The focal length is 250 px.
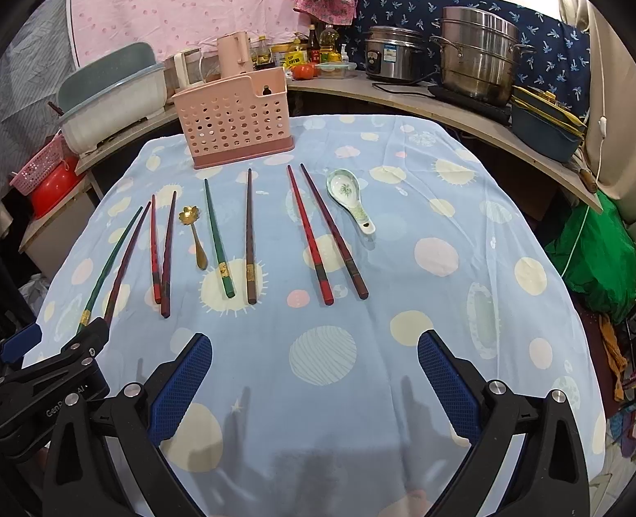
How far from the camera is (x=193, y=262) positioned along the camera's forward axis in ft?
0.798

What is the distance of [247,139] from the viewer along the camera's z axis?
1.249 feet

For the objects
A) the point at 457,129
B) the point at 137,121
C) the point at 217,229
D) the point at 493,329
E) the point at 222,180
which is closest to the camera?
the point at 493,329

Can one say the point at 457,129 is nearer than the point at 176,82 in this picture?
Yes

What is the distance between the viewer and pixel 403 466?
4.36 inches

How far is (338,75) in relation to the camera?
0.847 m

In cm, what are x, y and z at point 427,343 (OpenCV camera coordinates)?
(4.9, 3.8, 10.2)

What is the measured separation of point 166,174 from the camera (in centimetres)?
40.3

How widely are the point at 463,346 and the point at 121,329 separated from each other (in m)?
0.304

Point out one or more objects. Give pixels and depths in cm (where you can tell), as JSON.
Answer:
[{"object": "green bag", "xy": [597, 256]}, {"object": "rice cooker", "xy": [392, 55], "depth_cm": 71.1}]

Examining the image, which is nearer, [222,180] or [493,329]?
[493,329]

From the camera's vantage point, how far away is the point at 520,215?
259 millimetres

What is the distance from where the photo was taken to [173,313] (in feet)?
0.657

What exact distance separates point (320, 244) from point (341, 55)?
124.9 cm

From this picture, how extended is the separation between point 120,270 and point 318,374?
10.24 inches

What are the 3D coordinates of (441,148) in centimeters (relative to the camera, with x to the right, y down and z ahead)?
(21.4, -19.2, 37.6)

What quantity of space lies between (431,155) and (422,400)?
1.177 feet

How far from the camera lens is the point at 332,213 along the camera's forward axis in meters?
0.279
